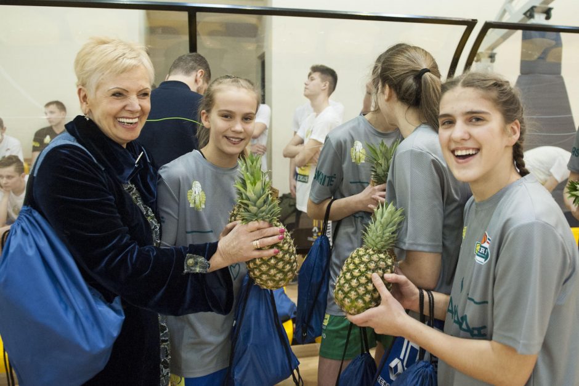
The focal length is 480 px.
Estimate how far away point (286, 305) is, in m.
2.605
